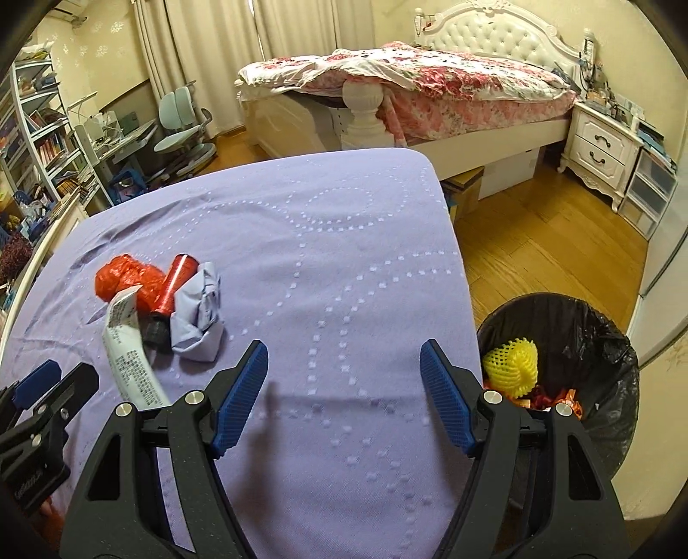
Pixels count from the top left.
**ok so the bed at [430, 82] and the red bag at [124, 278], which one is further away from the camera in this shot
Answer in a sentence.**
Measured from the camera, the farther of the bed at [430, 82] and the red bag at [124, 278] is the bed.

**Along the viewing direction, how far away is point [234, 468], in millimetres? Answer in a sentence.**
The estimated depth of point [234, 468] from the camera is 92 mm.

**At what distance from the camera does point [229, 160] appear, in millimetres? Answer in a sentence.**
The camera's distance to point [229, 160] comes out to 1871 mm.

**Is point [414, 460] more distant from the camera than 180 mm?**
no

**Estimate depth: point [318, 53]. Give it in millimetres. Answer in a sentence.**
Measured from the camera, point [318, 53] is 2077 mm away.

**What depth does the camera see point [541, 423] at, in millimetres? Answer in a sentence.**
From the lens, point [541, 423] is about 59 mm away.

